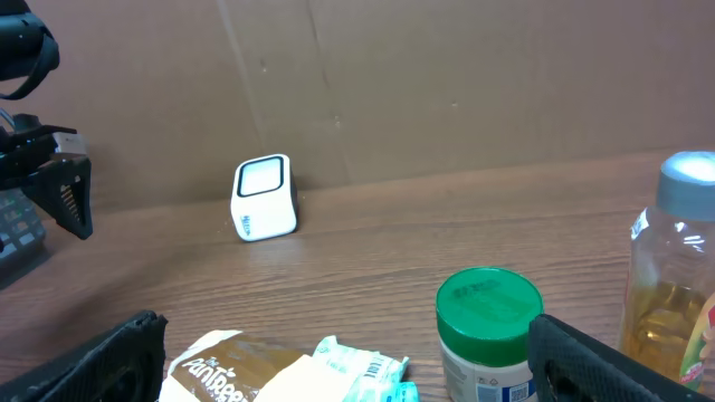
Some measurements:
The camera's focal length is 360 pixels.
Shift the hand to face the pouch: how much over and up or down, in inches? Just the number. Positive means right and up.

-3.0, -5.3

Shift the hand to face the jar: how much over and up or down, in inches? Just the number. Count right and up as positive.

2.9, -3.2

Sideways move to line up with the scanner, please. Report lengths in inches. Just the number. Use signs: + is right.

-5.1

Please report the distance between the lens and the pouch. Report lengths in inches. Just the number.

9.4

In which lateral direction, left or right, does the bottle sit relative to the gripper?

right

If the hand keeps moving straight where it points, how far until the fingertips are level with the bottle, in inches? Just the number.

3.2

